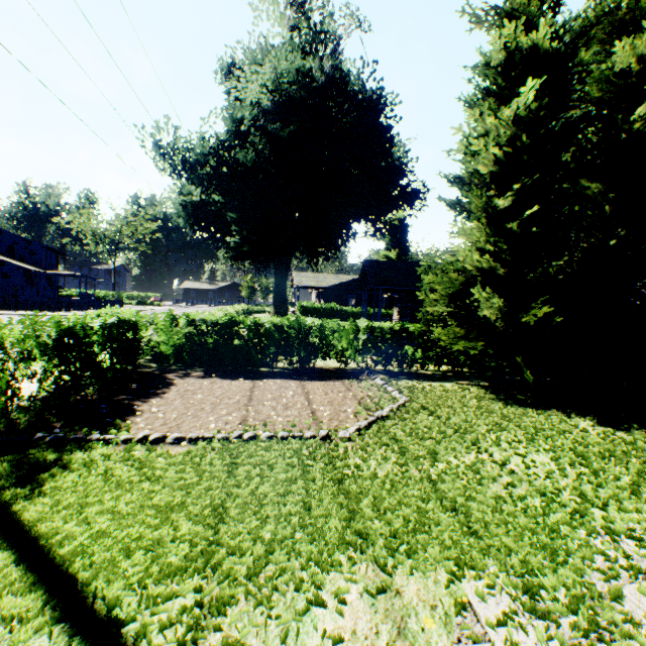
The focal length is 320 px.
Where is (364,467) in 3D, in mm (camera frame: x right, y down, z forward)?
(627, 2167, 4832)

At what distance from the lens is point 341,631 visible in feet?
7.91

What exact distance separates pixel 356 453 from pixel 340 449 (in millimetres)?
351

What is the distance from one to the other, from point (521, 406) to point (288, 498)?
7.13 metres

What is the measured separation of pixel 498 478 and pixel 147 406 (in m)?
6.75

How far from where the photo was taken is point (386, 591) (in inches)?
108

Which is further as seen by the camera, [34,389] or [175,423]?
[34,389]

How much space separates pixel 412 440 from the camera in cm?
584

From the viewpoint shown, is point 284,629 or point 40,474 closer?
point 284,629

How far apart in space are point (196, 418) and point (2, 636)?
4.21 m

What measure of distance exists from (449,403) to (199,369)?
25.2ft

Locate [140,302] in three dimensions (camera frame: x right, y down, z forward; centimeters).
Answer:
(-3435, -390, 6091)

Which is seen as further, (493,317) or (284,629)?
(493,317)

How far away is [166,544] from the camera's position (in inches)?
121

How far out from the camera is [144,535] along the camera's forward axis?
3180mm

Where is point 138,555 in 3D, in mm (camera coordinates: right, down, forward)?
(-1682, 2124, 2949)

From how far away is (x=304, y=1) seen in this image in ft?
59.9

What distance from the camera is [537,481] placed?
4680 millimetres

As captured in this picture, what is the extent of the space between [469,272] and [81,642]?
1070 centimetres

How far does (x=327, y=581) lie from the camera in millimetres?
2832

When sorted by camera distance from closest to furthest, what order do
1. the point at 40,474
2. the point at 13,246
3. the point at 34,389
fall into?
the point at 40,474 → the point at 34,389 → the point at 13,246

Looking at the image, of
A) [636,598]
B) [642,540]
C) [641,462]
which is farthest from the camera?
[641,462]

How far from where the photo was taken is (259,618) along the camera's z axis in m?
2.48
